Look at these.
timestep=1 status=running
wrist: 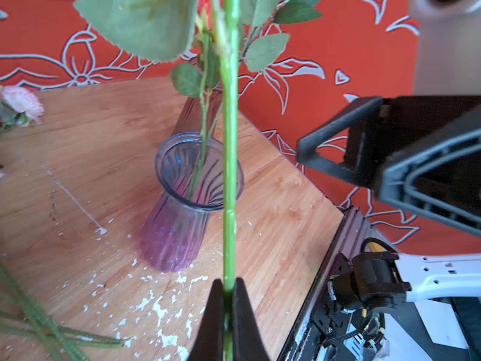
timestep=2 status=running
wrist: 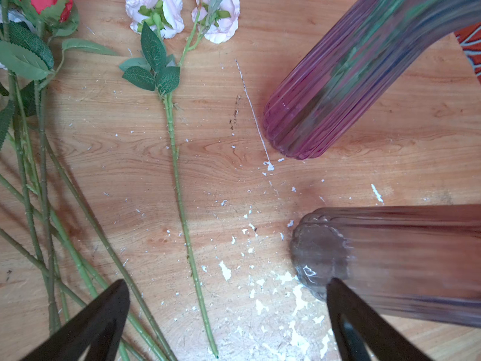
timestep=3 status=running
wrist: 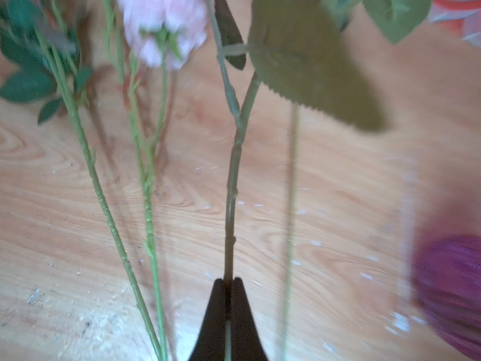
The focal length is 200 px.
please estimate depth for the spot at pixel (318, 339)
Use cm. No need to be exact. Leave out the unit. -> 21
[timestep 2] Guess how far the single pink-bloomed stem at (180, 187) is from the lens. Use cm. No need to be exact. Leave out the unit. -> 25
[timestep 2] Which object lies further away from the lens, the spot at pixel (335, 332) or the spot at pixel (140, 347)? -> spot at pixel (140, 347)
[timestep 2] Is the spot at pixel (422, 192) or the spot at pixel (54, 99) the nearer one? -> spot at pixel (54, 99)
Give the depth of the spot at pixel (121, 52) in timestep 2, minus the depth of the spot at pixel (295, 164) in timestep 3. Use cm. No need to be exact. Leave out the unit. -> 5
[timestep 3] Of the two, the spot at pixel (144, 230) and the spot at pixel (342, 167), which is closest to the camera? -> spot at pixel (144, 230)
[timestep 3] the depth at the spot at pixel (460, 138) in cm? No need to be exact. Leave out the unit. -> 28
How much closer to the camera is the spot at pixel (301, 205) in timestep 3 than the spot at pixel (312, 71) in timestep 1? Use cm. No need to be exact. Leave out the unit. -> 41
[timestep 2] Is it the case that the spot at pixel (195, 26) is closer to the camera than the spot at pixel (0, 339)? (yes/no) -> No
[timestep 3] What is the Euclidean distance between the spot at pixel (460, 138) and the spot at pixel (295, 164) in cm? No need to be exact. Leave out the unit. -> 23
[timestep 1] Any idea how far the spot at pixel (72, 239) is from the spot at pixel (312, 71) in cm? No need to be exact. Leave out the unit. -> 71
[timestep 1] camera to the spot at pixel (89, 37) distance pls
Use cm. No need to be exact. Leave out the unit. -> 45
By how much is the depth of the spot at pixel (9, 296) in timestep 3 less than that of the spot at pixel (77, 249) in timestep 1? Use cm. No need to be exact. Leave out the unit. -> 15
